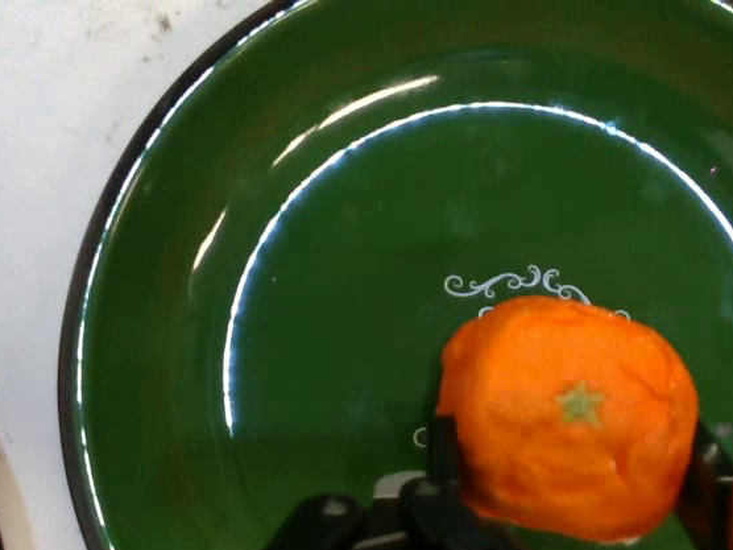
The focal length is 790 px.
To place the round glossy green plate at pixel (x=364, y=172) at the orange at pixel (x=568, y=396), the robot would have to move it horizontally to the right in the image.
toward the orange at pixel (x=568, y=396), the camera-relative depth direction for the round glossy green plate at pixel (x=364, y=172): closer
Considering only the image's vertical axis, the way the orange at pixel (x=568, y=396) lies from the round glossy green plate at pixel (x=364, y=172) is down.
